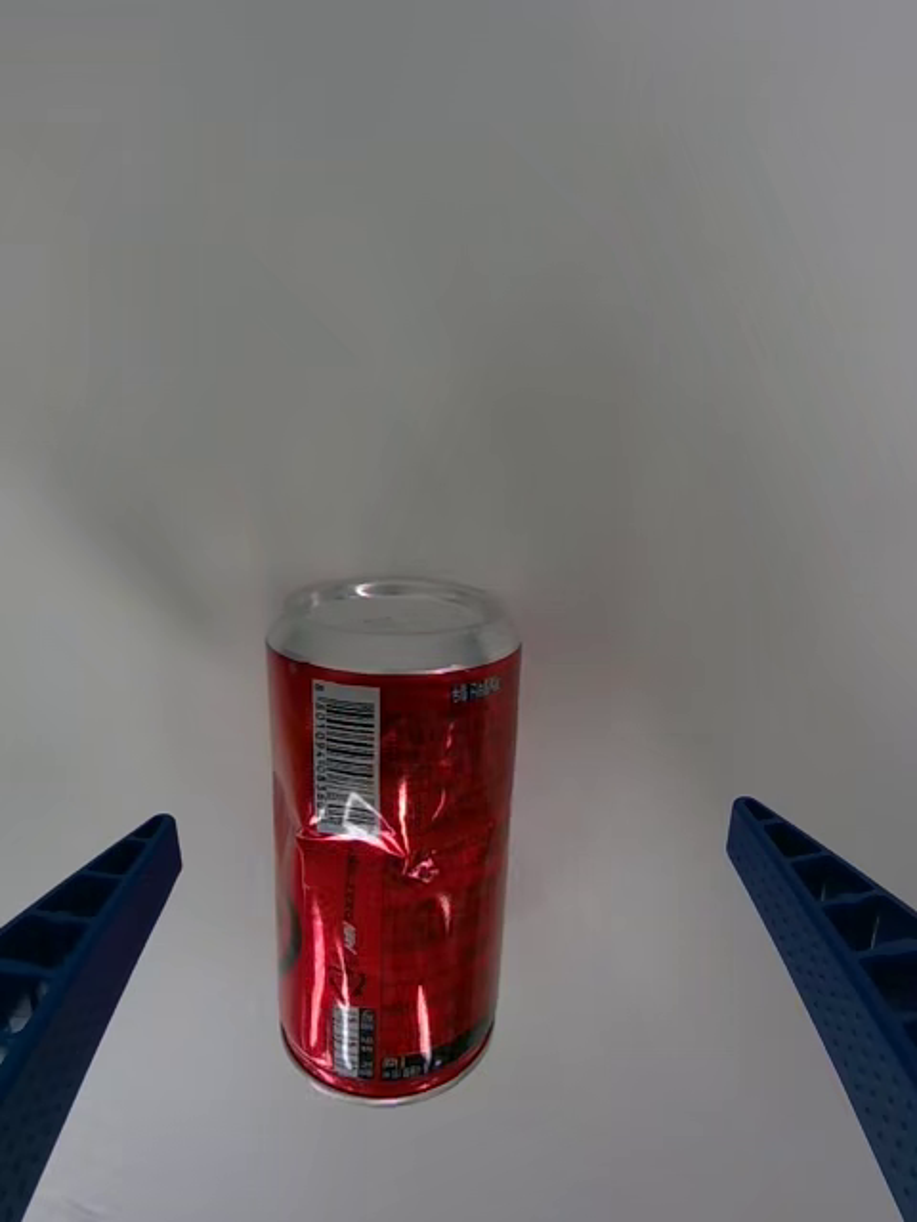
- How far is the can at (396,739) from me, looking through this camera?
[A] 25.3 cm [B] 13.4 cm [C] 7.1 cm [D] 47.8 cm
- [B] 13.4 cm
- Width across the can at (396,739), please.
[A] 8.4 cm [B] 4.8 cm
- [B] 4.8 cm
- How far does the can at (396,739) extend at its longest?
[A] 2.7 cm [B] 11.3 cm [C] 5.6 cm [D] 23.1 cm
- [B] 11.3 cm
